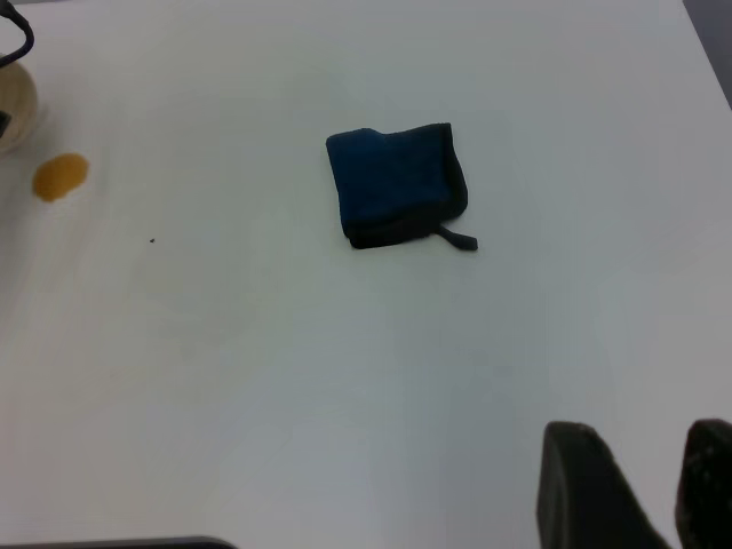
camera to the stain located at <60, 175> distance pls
626 mm
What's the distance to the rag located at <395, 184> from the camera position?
585 mm
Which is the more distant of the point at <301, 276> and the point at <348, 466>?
The point at <301, 276>
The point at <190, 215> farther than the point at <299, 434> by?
106 mm
